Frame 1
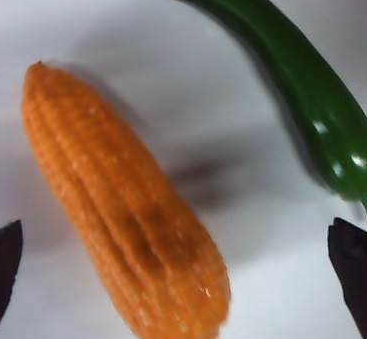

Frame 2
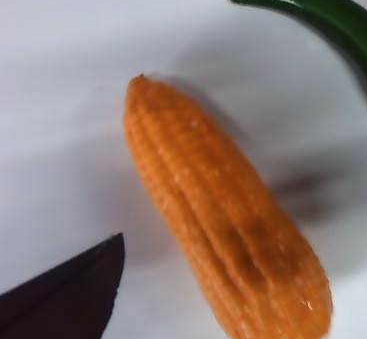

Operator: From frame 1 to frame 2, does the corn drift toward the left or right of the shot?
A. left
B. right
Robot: B
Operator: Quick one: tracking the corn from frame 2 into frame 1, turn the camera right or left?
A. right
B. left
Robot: B
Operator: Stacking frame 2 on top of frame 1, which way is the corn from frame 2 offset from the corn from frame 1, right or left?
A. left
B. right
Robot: B
